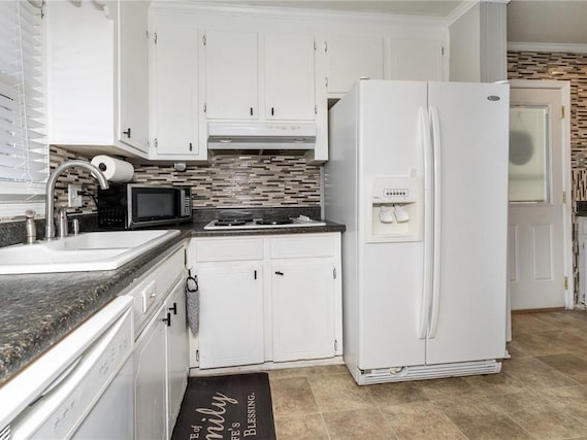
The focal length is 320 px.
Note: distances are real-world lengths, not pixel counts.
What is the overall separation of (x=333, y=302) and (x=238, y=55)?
5.96 feet

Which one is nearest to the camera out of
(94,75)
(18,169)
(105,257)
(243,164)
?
(105,257)

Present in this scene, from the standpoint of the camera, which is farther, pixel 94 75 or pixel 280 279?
pixel 280 279

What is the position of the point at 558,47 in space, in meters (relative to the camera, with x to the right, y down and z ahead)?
(2.53, -1.65, 3.20)

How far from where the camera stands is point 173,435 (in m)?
1.49

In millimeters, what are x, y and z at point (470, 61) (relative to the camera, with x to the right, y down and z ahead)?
(1229, -1105, 2306)

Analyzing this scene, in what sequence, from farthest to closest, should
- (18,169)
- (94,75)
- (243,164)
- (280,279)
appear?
(243,164)
(280,279)
(94,75)
(18,169)

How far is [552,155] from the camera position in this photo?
124 inches

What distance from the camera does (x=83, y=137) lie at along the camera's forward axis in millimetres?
1618

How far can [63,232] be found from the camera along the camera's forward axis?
1.42 meters

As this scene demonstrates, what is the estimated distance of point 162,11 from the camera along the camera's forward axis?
2.18m

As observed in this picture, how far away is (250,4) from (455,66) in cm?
156

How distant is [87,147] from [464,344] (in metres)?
2.41

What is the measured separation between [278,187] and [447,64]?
1598mm

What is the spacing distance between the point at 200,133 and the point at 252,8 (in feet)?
3.10

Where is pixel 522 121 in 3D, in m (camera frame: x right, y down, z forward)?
(2.15, -0.93, 3.14)

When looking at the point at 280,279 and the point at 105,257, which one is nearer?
the point at 105,257

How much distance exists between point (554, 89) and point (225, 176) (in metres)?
3.20

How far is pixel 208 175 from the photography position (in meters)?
2.58

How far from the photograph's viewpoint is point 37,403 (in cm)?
45

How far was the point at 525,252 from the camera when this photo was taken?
10.3ft

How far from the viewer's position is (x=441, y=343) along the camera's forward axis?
6.28ft
